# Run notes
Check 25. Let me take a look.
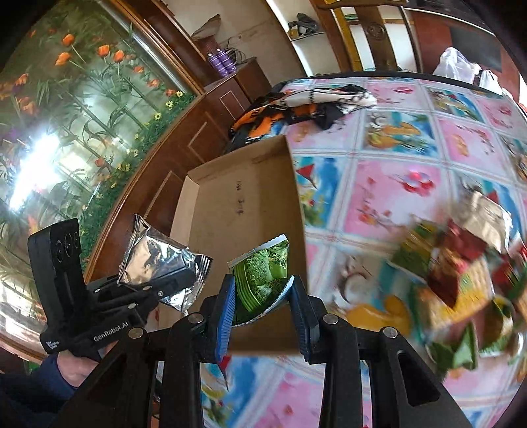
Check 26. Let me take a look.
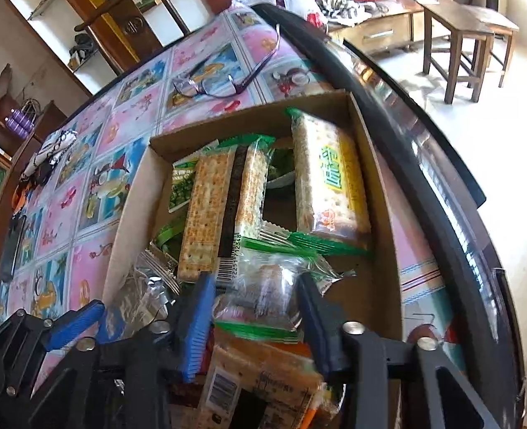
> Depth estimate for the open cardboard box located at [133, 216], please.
approximately 216 mm
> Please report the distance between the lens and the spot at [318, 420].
approximately 99 mm
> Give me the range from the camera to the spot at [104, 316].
approximately 161 mm
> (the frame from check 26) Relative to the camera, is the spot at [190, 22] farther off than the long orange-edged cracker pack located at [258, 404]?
yep
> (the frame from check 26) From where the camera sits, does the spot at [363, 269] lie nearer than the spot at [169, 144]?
yep
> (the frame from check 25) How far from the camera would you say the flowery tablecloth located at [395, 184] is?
approximately 214 mm
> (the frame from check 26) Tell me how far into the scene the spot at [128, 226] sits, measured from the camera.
approximately 209 mm
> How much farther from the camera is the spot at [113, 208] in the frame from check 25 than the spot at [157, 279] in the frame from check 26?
595 mm
